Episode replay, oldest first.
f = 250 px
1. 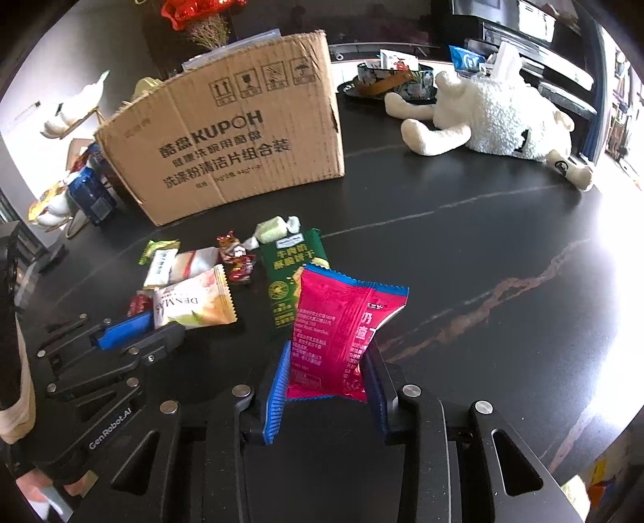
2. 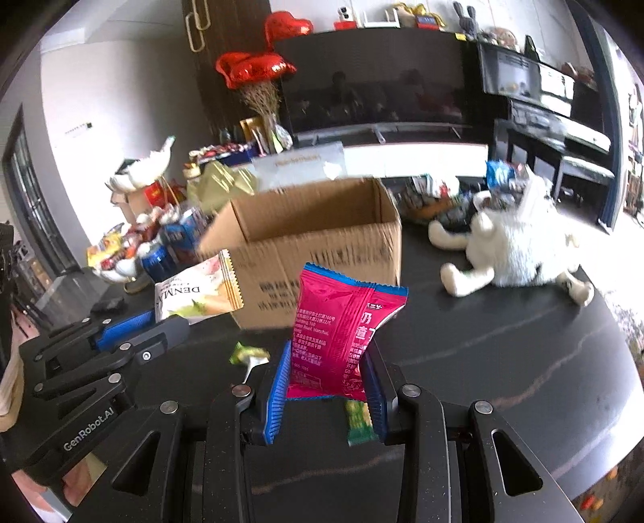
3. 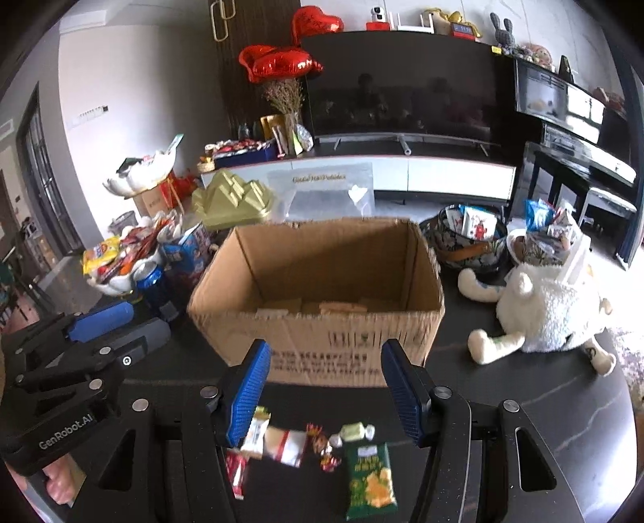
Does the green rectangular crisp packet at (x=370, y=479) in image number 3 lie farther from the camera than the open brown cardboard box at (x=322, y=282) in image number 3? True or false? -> false
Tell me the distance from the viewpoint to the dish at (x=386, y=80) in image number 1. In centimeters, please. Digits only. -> 31.0
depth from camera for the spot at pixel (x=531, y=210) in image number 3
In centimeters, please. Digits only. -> 36.4
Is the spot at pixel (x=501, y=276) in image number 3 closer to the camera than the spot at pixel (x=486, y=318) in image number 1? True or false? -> false
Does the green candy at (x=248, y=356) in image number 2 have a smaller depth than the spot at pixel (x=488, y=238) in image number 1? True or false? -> false
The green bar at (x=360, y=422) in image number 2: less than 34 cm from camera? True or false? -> true
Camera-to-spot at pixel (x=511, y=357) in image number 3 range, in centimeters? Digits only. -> 27.3
